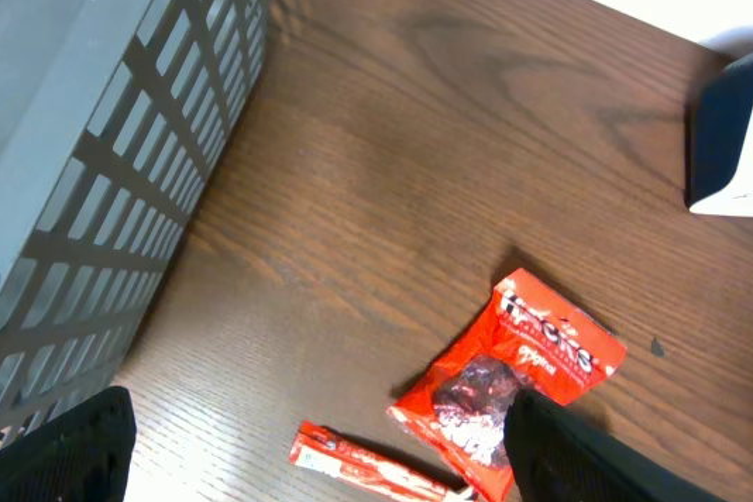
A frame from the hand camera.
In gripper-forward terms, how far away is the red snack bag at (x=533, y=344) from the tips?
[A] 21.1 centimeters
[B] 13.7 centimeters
[A]
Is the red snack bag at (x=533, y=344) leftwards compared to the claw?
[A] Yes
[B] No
[B]
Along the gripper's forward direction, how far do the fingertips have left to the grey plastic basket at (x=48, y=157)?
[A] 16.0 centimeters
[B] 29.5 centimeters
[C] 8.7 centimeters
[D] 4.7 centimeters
[D]
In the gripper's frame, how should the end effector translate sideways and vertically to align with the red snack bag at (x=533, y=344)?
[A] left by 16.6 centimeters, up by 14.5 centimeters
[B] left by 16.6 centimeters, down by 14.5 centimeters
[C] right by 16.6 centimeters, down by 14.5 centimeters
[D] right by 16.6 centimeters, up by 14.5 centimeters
[C]
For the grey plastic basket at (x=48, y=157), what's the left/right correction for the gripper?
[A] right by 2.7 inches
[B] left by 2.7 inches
[B]
